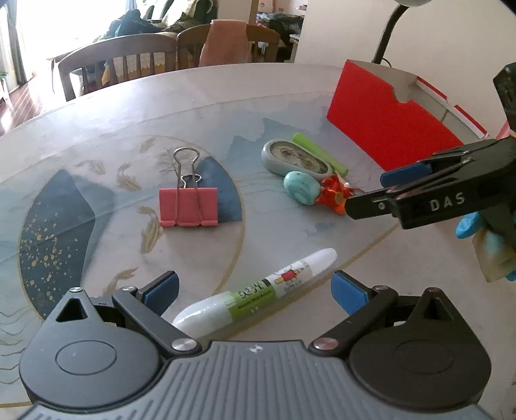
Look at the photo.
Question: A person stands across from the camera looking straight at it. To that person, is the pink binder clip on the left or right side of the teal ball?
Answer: right

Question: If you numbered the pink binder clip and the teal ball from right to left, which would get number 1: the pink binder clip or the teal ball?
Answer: the teal ball

